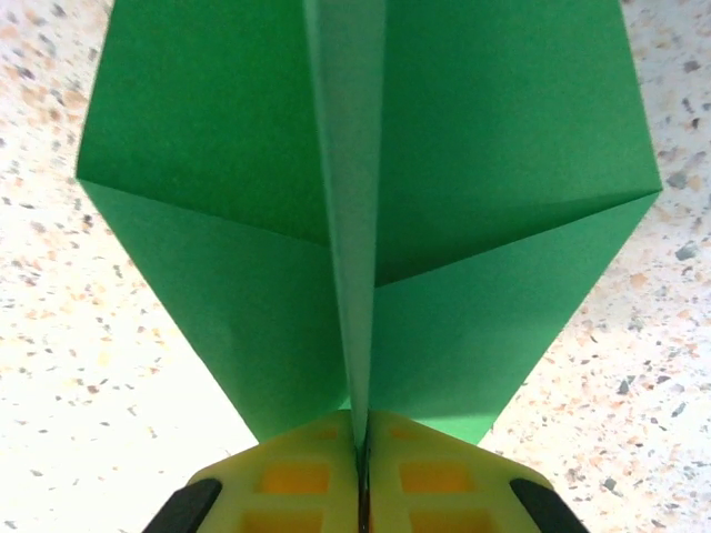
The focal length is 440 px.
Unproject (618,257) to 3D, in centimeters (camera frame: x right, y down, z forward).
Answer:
(6.1, -0.3, 10.1)

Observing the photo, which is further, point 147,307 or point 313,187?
point 147,307

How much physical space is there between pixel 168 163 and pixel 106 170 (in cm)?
1.2

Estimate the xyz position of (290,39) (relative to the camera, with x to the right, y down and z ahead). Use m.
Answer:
(-0.012, -0.040, 0.075)

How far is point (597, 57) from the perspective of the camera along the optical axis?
7.9 centimetres

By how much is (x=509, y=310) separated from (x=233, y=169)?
6.3 centimetres

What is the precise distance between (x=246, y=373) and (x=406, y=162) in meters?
0.057

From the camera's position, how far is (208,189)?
0.081 m

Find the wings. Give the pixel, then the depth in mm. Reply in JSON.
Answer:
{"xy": [223, 222], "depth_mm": 83}

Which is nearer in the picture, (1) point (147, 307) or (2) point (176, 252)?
(2) point (176, 252)

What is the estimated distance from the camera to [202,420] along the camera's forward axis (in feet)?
0.408

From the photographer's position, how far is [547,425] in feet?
0.383

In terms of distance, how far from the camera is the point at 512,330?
96 millimetres

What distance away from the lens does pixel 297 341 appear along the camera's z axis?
0.094 metres

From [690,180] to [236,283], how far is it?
100mm

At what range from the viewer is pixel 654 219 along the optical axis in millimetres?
97

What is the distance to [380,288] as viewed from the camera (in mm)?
89

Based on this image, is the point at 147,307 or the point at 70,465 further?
the point at 70,465
